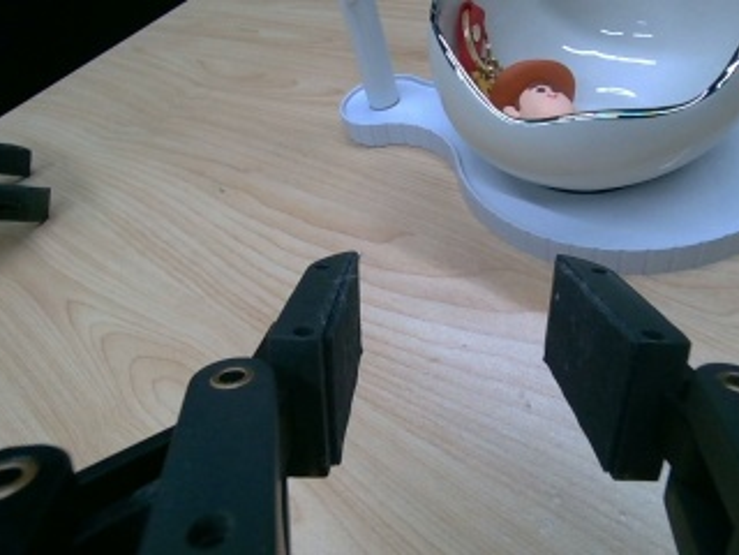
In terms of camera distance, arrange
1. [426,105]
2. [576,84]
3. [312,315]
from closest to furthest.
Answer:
[312,315], [576,84], [426,105]

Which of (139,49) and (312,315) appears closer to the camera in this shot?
(312,315)

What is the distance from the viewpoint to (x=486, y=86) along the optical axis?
23.7cm

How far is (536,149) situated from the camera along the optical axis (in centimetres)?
18.0

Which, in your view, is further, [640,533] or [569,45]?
[569,45]

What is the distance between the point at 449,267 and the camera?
23.4 centimetres

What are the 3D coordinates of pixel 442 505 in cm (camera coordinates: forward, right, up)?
(16.9, 2.5, -7.7)

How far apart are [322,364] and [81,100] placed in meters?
0.514

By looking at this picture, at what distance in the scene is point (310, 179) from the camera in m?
0.309

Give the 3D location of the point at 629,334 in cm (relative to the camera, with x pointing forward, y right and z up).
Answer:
(7.1, 3.9, -0.8)

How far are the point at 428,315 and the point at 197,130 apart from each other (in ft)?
0.854

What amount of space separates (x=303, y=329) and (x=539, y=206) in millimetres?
173

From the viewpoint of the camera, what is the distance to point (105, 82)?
1.635ft

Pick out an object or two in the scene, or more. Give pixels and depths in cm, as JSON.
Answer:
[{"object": "base plate", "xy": [735, 195], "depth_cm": 19.5}]

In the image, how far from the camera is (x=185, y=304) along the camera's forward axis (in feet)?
0.884

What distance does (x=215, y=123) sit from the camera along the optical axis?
386mm

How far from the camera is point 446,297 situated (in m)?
0.223
